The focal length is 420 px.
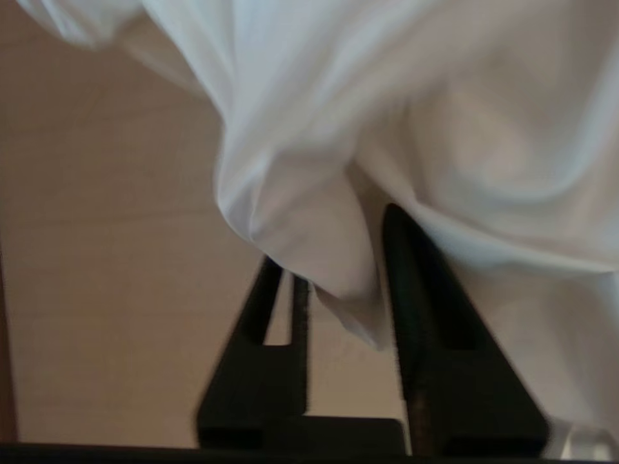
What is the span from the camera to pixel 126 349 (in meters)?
0.865

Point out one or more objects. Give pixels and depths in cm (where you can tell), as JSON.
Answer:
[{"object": "duvet", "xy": [474, 128]}, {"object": "wooden floor", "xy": [108, 258], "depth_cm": 85.8}]

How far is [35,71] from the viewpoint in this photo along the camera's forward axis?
2.864 feet

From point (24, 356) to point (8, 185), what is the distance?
0.389 m

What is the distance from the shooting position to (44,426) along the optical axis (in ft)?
3.103

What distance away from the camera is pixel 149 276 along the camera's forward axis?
2.740ft

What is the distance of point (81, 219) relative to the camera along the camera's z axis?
86.9 cm

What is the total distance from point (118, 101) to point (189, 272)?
366 mm

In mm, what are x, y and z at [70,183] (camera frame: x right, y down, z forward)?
(-499, -100, 870)

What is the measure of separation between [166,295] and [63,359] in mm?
316

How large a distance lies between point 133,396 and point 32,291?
1.088 ft

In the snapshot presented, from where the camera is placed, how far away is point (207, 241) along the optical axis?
79.2 centimetres

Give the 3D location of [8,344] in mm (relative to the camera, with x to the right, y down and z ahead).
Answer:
(-697, 260, 954)

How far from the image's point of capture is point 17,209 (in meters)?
0.916

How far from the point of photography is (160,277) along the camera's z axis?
2.715ft
